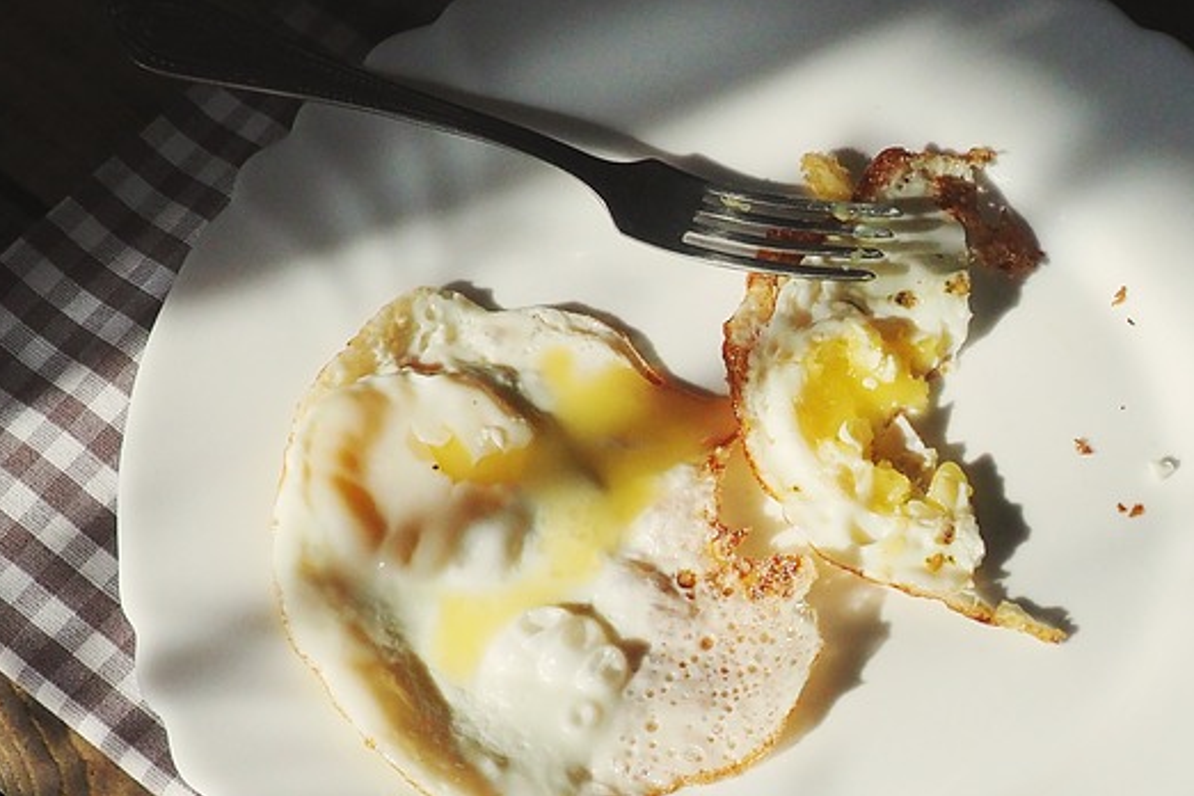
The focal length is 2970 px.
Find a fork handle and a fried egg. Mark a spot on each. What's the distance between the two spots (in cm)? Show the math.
Fork handle: at (309, 69), depth ≈ 57.2 cm
Fried egg: at (538, 566), depth ≈ 55.4 cm
Offset across the image ≈ 10.6 cm
Depth offset = 57.2 - 55.4 = 1.8 cm
Total distance = √(offset across the image² + depth offset²) = √(10.6² + 1.8²) = 10.8 cm
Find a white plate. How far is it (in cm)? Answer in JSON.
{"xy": [948, 726], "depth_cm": 55.1}
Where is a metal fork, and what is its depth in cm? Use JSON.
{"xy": [524, 131], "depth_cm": 56.5}
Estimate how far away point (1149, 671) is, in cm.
55.0
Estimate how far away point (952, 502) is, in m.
0.548
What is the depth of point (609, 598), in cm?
55.3
